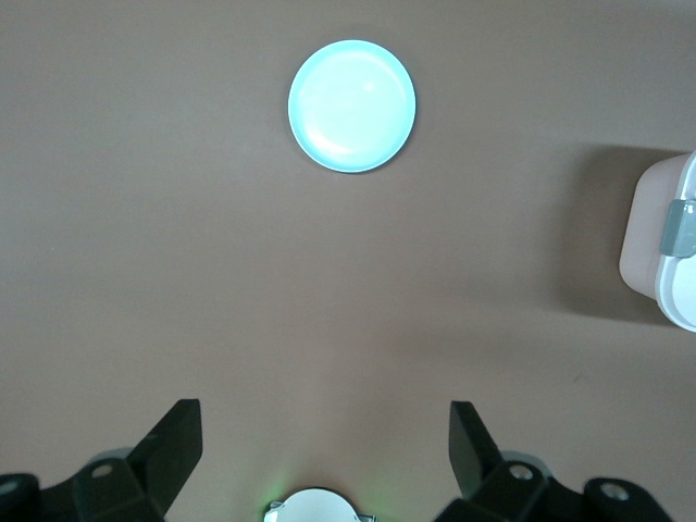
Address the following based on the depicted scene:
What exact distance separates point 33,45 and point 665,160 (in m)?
0.963

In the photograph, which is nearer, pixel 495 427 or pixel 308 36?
pixel 308 36

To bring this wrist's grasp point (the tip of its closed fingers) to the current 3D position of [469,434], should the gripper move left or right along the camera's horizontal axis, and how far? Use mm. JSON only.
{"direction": "right", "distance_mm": 46}

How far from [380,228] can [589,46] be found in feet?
1.289

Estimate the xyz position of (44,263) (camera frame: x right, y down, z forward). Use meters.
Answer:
(-0.514, -0.003, 0.698)

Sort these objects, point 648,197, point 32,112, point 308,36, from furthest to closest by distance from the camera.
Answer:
point 32,112 → point 308,36 → point 648,197

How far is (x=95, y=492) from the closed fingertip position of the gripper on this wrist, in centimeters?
8.4

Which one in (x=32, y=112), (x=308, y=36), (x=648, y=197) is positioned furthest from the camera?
(x=32, y=112)

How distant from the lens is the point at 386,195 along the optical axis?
64.3cm

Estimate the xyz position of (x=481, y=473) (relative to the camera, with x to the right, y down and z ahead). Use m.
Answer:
(0.036, 0.057, 0.116)

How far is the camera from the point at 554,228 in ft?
2.077

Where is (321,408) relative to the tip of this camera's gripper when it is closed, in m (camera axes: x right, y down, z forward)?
(-0.040, 0.176, 0.539)

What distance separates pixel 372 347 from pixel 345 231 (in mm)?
192

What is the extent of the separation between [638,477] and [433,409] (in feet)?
1.160

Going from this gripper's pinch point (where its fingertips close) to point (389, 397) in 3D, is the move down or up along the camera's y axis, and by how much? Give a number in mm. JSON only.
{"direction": "down", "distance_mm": 155}

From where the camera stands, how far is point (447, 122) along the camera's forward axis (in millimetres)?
620

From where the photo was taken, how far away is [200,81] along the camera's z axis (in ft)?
2.085

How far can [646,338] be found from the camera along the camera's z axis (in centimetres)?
64.8

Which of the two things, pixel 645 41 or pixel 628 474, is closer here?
pixel 645 41

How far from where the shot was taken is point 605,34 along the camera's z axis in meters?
0.588

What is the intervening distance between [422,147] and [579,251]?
28.5 cm

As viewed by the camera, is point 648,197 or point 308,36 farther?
point 308,36

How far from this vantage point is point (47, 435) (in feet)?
2.451

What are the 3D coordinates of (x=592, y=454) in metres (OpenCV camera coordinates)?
(0.394, 0.308, 0.683)

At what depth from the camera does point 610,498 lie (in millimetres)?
94

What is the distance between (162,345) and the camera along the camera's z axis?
2.316 feet

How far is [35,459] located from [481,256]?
2.820ft
